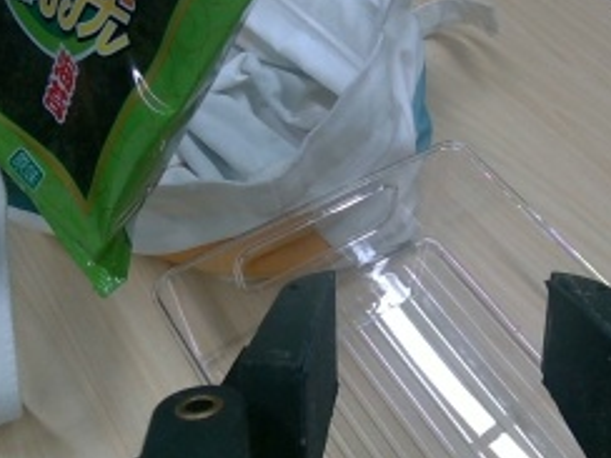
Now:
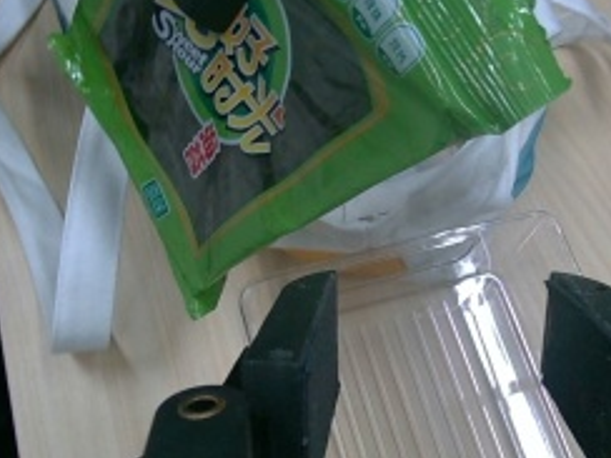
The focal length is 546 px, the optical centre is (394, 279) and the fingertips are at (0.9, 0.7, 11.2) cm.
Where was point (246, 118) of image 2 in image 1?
[96, 19]
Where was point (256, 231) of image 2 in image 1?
[138, 136]
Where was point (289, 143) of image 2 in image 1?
[145, 25]
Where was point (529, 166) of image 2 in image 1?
[426, 124]
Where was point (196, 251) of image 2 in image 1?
[83, 203]
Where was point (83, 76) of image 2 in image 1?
out of view
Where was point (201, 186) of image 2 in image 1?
[71, 127]
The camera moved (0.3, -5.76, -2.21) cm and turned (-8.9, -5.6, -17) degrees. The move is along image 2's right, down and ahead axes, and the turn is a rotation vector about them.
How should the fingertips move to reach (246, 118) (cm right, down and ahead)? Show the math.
In image 1: (96, 19)
Lens distortion: small
With the camera's turn undone = (96, 19) rotated by (8.9, 5.6, 17) degrees = (240, -155)
Shift in y = -155 - 118 = -273 px
Pixels from centre = -155 - 279 = -434 px
Depth = (focal length · move down - pixels from centre · move ahead) / shift = (546 · (-5.76) - (-434) · (-2.21)) / (-273) = (-3144.96 - 959.14) / (-273) = -4104.1 / (-273) = 15.0 cm
Right of the camera = (x - centre x) · depth / focal length = (246 - 394) · 15.0 / 546 = -4.1 cm
Down from the camera = (y - centre y) · depth / focal length = (118 - 279) · 15.0 / 546 = -4.4 cm
From the fingertips = (right, down, depth) - fingertips = (-4.1, -4.4, 15.0) - (0.9, 0.7, 11.2) = (-5.0, -5.1, 3.8) cm
Between the fingers? no
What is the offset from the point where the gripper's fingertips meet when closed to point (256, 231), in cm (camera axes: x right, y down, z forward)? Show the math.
In image 1: (138, 136)
Lens distortion: small
With the camera's turn undone = (138, 136) rotated by (8.9, 5.6, 17) degrees = (252, -15)
Shift in y = -15 - 231 = -246 px
Pixels from centre = -15 - 279 = -294 px
Depth = (focal length · move down - pixels from centre · move ahead) / shift = (546 · (-5.76) - (-294) · (-2.21)) / (-246) = (-3144.96 - 649.74) / (-246) = -3794.7 / (-246) = 15.4 cm
Right of the camera = (x - centre x) · depth / focal length = (256 - 394) · 15.4 / 546 = -3.9 cm
Down from the camera = (y - centre y) · depth / focal length = (231 - 279) · 15.4 / 546 = -1.4 cm
From the fingertips = (right, down, depth) - fingertips = (-3.9, -1.4, 15.4) - (0.9, 0.7, 11.2) = (-4.8, -2.1, 4.2) cm
Between the fingers? no
